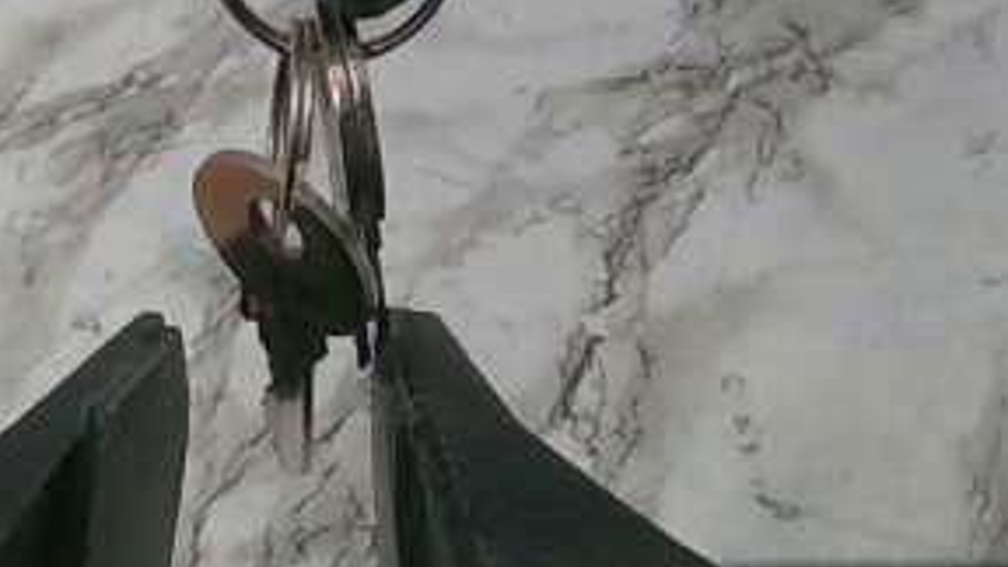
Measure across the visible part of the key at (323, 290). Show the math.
Real span ≈ 1.2 cm
Endpoints: (246, 316), (369, 275)
Span in pixels = √((369 − 246)² + (316 − 275)²) = 130 px
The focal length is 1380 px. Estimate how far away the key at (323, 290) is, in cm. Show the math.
Distance from the camera = focal length × real span / span in pixels = 1380 × 1.2 / 130 = 12.7 cm
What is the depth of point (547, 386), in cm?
34.3
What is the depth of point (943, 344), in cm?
34.8
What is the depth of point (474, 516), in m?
0.089
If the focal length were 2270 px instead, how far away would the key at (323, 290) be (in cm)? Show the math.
Distance from the camera = focal length × real span / span in pixels = 2270 × 1.2 / 130 = 21.0 cm
